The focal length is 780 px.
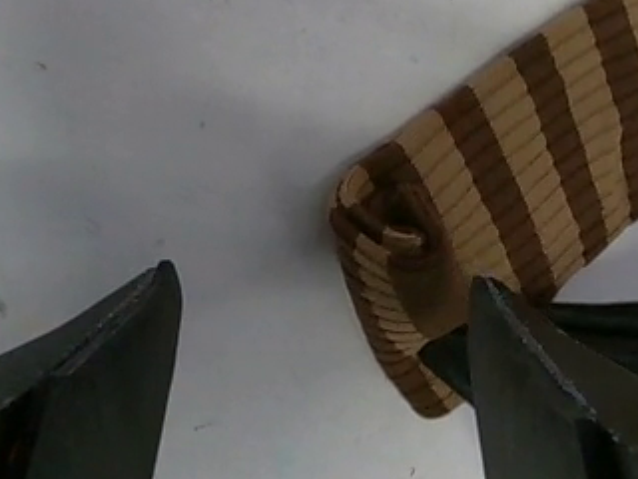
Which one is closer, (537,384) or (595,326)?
(537,384)

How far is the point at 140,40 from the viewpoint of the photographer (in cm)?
15.4

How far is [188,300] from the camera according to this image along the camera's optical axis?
185 millimetres

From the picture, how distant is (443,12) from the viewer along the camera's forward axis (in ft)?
0.599

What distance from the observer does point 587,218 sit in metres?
0.229

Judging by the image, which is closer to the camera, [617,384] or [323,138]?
[617,384]

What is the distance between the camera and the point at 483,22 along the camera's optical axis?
189mm

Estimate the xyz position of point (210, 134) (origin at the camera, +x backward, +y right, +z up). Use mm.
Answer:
(-170, -23, 23)

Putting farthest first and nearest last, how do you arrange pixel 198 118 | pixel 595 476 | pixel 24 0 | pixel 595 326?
pixel 595 326, pixel 198 118, pixel 24 0, pixel 595 476

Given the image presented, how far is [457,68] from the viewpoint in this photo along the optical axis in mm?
192

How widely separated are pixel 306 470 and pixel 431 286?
2.73 inches

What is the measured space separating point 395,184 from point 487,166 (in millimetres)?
29

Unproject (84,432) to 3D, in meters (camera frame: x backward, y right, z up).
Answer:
(-0.102, -0.030, -0.024)

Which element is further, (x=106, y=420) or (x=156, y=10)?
(x=156, y=10)

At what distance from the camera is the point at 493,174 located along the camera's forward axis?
204mm

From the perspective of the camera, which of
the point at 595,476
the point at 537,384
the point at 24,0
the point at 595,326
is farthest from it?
the point at 595,326

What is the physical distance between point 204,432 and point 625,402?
139 mm

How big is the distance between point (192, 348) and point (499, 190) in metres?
0.089

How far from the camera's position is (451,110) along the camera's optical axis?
0.191 meters

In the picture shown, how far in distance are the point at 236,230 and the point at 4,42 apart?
0.065 m

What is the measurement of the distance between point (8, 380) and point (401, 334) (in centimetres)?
13.0

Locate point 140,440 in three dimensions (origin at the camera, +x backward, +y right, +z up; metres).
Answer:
(-0.127, -0.028, -0.032)

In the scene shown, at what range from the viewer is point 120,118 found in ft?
0.521
